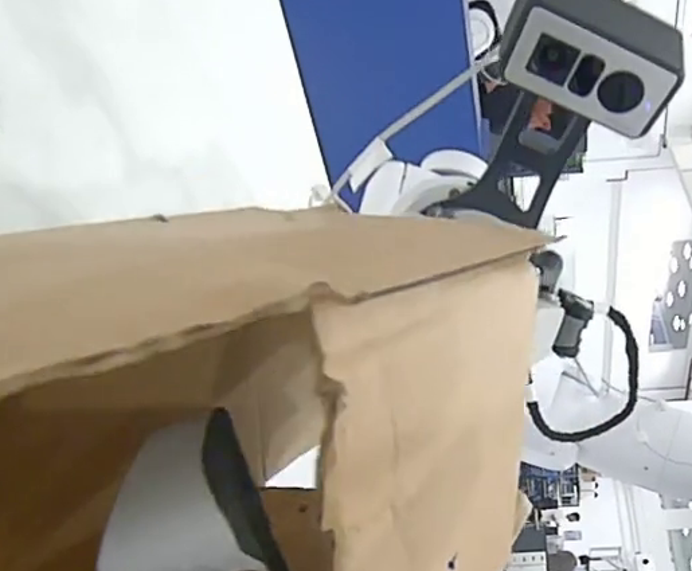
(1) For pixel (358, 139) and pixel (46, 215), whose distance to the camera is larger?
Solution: pixel (358, 139)
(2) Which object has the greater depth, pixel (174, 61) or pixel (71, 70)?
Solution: pixel (174, 61)
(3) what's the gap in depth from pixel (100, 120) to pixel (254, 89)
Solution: 8.0 inches
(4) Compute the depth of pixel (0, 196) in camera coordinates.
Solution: 12.3 inches
